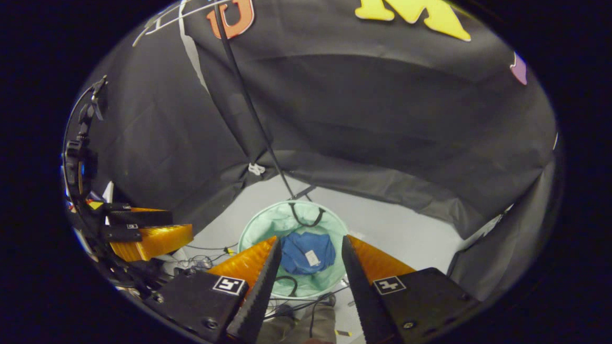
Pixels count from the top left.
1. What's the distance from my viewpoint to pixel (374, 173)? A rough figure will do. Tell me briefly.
Depth: 88 cm.
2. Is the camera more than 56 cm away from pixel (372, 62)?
no
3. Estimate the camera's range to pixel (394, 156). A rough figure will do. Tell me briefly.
70 cm from the camera.
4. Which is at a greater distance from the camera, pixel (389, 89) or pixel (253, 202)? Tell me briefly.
Pixel (253, 202), by depth.
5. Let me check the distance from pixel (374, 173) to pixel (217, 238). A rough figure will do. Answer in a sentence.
They're about 126 cm apart.
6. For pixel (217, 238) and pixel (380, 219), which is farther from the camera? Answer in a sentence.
The farther one is pixel (217, 238).
